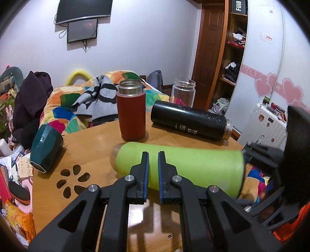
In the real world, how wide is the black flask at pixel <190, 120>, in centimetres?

6.1 centimetres

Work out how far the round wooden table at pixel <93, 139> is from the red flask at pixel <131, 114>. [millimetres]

125 millimetres

